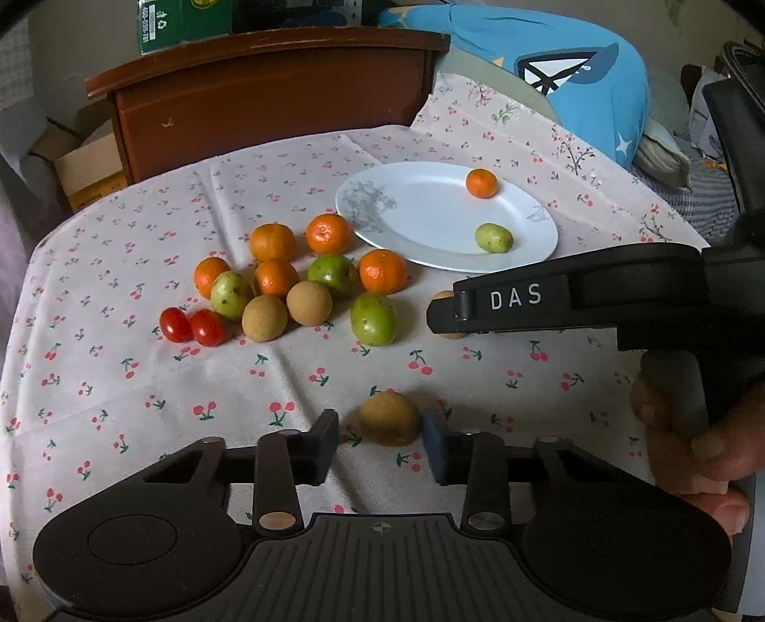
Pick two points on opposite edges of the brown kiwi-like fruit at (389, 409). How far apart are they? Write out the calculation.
Actual size ≈ 2.6 cm
Edges: (389, 390), (389, 447)
Size in the image = 447 - 390 = 57 px
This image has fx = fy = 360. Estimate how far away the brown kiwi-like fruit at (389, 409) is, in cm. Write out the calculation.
Distance = focal length · actual size / size in the image = 360 · 2.6 / 57 = 16.4 cm
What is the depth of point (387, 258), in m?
0.232
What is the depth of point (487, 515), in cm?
6.2
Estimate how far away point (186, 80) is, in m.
0.301
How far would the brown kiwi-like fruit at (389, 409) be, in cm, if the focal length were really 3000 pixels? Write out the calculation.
Distance = focal length · actual size / size in the image = 3000 · 2.6 / 57 = 136.8 cm
